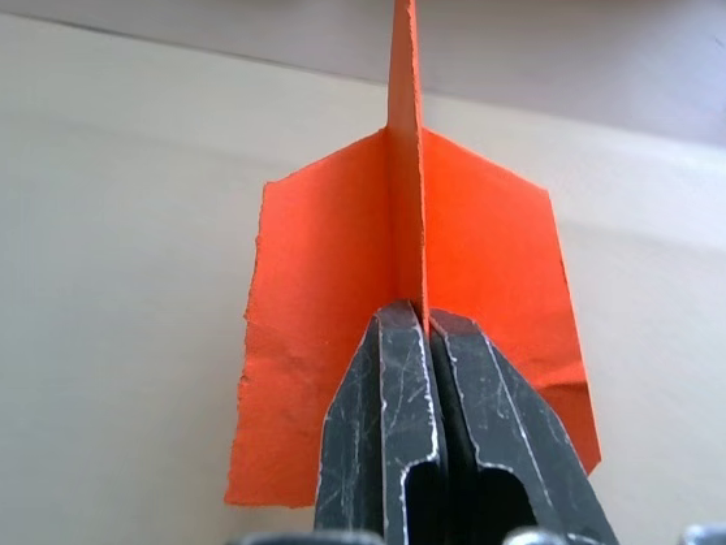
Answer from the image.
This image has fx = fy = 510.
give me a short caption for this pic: Gripper pinching folded orange paper
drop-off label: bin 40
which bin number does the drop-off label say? The drop-off label says bin 40.
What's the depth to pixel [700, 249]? 202 millimetres, roughly.
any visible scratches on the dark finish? Yes, the dark finish has light scratches and worn edges.
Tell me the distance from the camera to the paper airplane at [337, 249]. 132 millimetres.
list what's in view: A folded piece of orange paper, a pair of black gripper jaws and a pale surface behind them.
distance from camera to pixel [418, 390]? It's roughly 68 millimetres from the lens.
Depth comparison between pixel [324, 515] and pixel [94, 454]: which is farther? It would be pixel [94, 454].
